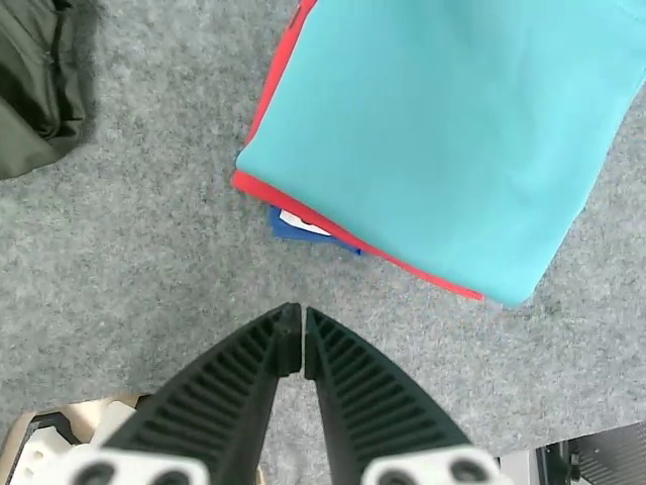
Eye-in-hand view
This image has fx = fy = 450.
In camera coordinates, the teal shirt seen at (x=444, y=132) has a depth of 7.7 inches.
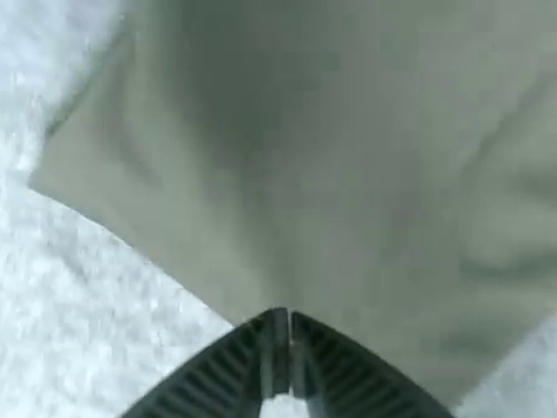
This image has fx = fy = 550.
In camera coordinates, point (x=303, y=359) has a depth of 4.6 inches.
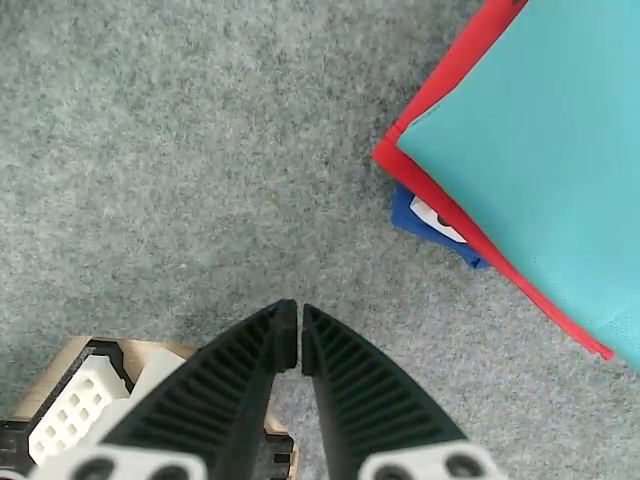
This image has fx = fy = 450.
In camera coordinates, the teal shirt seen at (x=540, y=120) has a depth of 6.2 inches.
